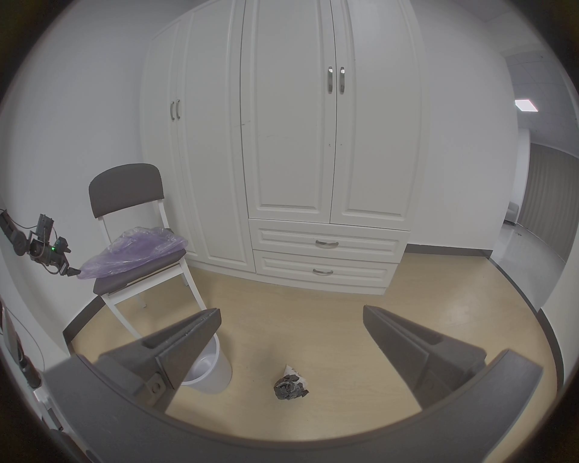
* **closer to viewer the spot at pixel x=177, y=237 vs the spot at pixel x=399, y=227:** spot at pixel x=177, y=237
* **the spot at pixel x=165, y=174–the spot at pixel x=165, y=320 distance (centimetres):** 85
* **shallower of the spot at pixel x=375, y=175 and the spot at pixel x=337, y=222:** spot at pixel x=375, y=175
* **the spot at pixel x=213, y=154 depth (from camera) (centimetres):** 66
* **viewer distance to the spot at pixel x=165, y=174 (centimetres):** 77
